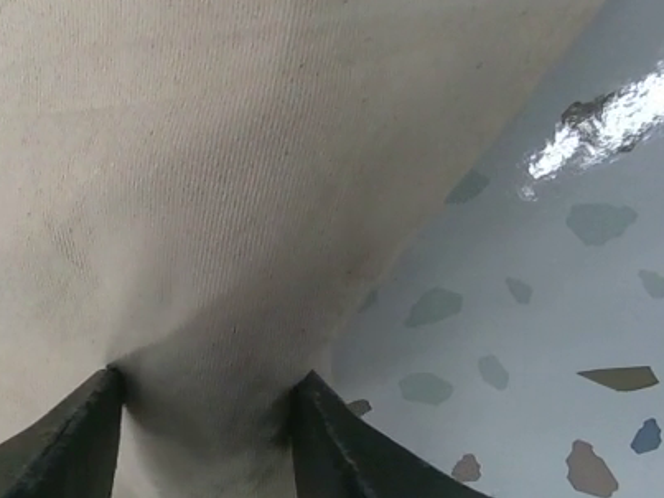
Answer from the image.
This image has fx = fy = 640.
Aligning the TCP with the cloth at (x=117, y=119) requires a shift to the left.
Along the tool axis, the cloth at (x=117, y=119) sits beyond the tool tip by 3.3 centimetres.
